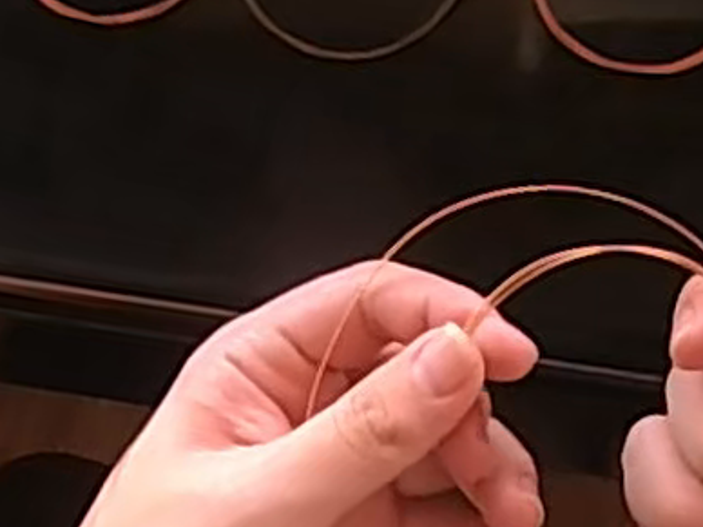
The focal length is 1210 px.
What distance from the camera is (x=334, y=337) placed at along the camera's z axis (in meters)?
0.27

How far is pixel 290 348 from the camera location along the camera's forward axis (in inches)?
10.71

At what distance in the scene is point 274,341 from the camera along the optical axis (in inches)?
10.75

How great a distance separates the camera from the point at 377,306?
0.870 feet

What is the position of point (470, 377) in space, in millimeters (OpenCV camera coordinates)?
(24, 23, 247)

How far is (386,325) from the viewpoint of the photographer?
0.27 metres

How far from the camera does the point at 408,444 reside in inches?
9.75

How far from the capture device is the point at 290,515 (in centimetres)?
24.5

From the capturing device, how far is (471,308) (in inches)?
9.98

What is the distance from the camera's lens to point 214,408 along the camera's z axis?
26.8 centimetres
